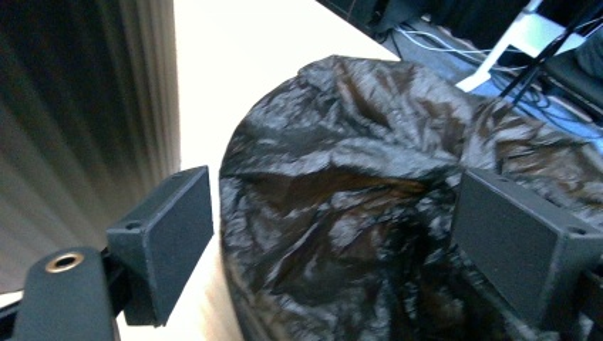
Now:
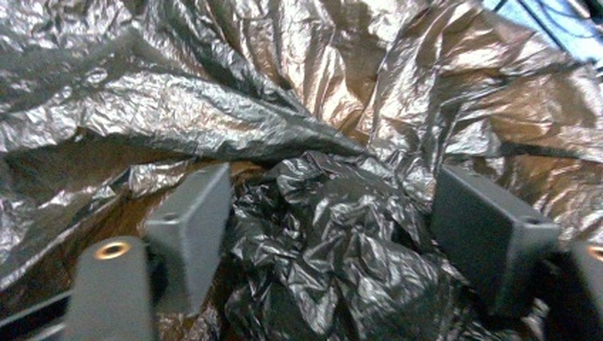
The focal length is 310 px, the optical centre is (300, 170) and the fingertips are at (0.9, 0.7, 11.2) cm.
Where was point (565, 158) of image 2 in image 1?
[592, 203]
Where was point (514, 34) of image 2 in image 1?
[533, 121]
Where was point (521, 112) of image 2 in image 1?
[553, 173]
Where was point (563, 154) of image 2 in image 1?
[590, 201]
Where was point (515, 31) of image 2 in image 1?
[533, 120]
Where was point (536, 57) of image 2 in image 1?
[550, 135]
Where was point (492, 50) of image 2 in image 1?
[521, 129]
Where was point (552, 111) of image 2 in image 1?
[576, 172]
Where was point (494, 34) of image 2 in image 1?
[521, 120]
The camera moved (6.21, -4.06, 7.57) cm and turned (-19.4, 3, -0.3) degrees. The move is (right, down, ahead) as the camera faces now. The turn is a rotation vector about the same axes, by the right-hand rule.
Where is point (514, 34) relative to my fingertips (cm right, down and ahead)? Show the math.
Same point in image 1: (533, 121)
Lens distortion: too large to triangulate
Depth by eye: about 14.4 cm
Right of the camera = (x - centre x) * depth / focal length = (514 - 300) * 14.4 / 310 = 9.9 cm
Down from the camera = (y - centre y) * depth / focal length = (34 - 170) * 14.4 / 310 = -6.3 cm
From the fingertips = (right, down, depth) - fingertips = (9.9, -6.3, 14.4) - (0.9, 0.7, 11.2) = (9.0, -7.0, 3.2) cm
Is that point where the fingertips would close? no
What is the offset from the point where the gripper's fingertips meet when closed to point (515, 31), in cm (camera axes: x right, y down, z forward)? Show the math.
Same point in image 1: (533, 120)
Lens distortion: small, but there's too little parallax to triangulate reliably
Depth by eye: about 14.4 cm
Right of the camera = (x - centre x) * depth / focal length = (515 - 300) * 14.4 / 310 = 10.0 cm
Down from the camera = (y - centre y) * depth / focal length = (31 - 170) * 14.4 / 310 = -6.5 cm
From the fingertips = (right, down, depth) - fingertips = (10.0, -6.5, 14.4) - (0.9, 0.7, 11.2) = (9.1, -7.2, 3.2) cm
Is that point where the fingertips would close? no
